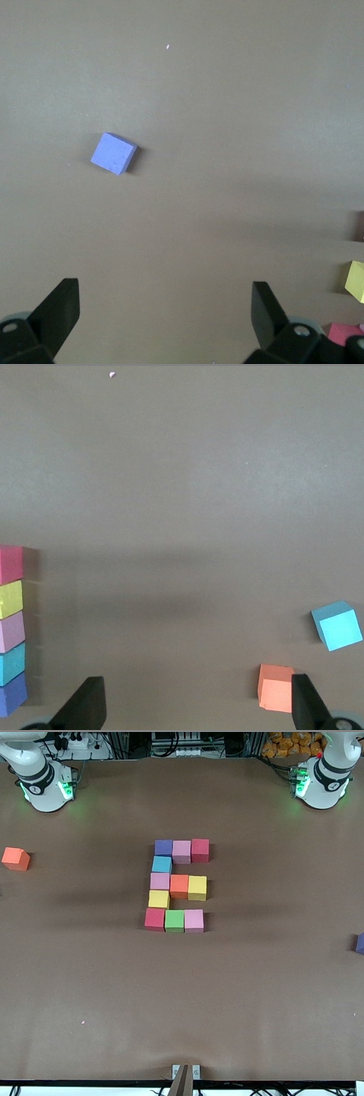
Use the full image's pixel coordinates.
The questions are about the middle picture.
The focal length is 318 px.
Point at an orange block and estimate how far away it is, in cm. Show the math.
Pixel: (276, 687)
Edges: (274, 710), (276, 666)
Apparent span = √((276 − 274)² + (710 − 666)²) = 44 px
Real span ≈ 7.9 cm
Distance from the camera = focal length × real span / apparent span = 318 × 7.9 / 44 = 57.1 cm
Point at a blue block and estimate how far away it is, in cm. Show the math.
Pixel: (338, 626)
Edges: (330, 604), (344, 646)
Apparent span = √((344 − 330)² + (646 − 604)²) = 44 px
Real span ≈ 7.6 cm
Distance from the camera = focal length × real span / apparent span = 318 × 7.6 / 44 = 54.9 cm
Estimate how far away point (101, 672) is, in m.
0.623
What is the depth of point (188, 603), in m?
0.594
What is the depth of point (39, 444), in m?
0.552
